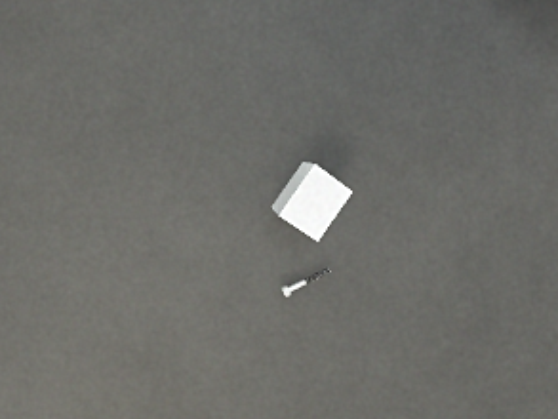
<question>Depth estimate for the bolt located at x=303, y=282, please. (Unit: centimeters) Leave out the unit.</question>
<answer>18.8</answer>
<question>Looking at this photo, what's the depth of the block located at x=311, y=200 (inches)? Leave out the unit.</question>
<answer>6.4</answer>
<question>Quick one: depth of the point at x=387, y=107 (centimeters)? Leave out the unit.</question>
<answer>18.6</answer>
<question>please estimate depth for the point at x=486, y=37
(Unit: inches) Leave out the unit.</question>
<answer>7.4</answer>
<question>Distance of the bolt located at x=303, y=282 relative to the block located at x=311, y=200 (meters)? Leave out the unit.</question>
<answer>0.046</answer>
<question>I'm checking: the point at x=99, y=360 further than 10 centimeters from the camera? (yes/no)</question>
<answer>yes</answer>
